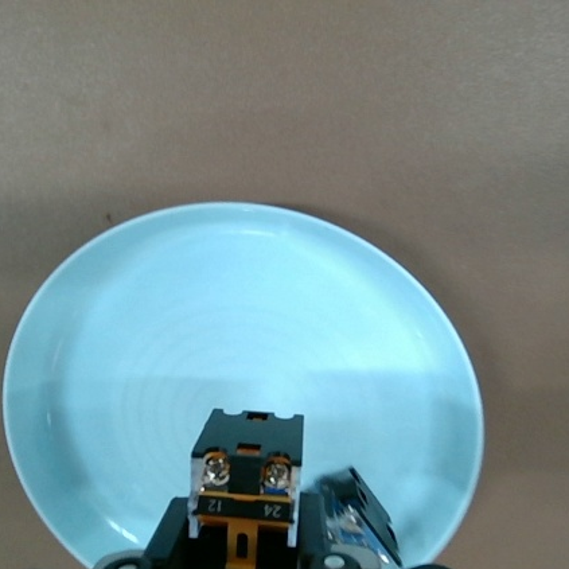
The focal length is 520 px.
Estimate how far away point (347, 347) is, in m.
0.199
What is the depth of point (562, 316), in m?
0.190
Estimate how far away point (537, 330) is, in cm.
19.3
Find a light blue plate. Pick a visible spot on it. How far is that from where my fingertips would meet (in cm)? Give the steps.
Where the fingertips would meet: pixel (245, 525), depth ≈ 16.4 cm
Light blue plate: pixel (198, 308), depth ≈ 19.9 cm
Forward = object depth - fingertip depth = 19.9 - 16.4 = 3.5 cm
Right of the fingertips ≈ -2.0 cm
Down from the fingertips ≈ -7.0 cm
Total distance = √(forward² + right² + down²) = √(3.5² + (-2.0)² + (-7.0)²) = 8.1 cm
